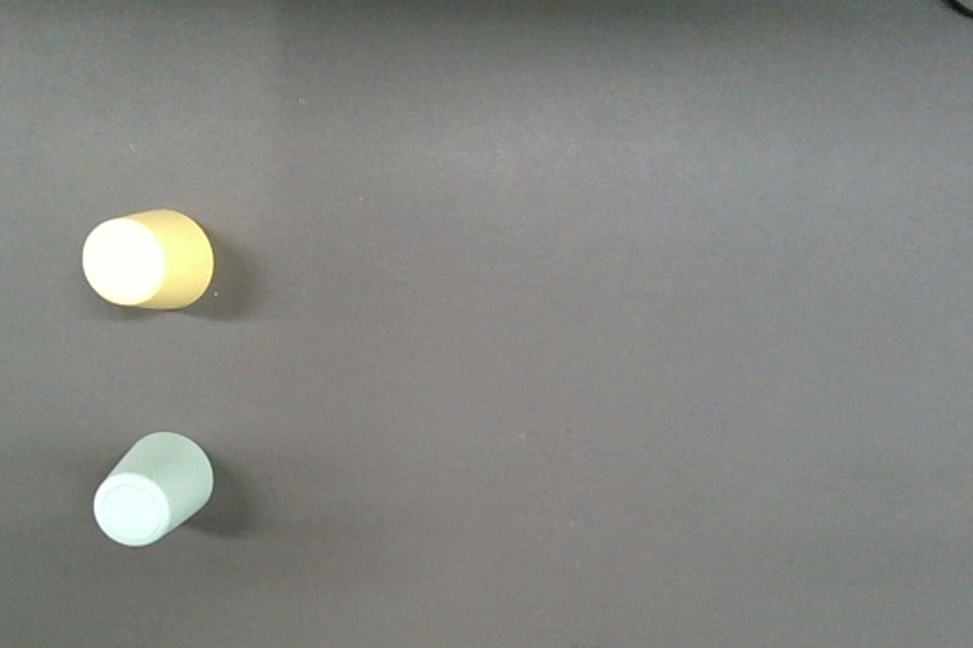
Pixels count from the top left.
[INFO] width of the yellow cup in scene: 2.6 in.
[INFO] the yellow cup range from camera: 18.5 in.
